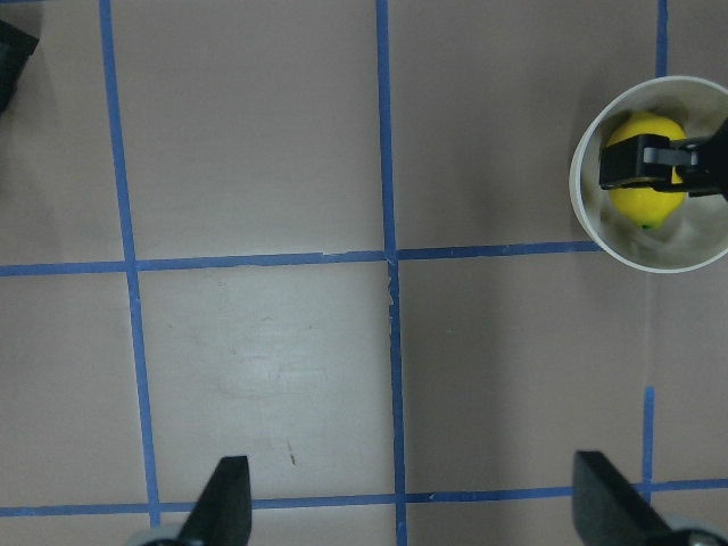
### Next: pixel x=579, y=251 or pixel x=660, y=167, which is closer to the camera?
pixel x=660, y=167

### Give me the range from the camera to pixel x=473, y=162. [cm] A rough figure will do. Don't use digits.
forty-seven centimetres

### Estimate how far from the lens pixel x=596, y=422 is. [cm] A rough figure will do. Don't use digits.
fifty-one centimetres

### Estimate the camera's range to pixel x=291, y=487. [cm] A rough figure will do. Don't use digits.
fifty-two centimetres

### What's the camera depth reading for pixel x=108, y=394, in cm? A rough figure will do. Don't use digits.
fifty-one centimetres

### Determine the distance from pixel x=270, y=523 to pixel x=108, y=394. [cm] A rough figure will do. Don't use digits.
twenty centimetres

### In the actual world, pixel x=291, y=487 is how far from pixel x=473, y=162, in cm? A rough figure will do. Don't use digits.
thirty-six centimetres

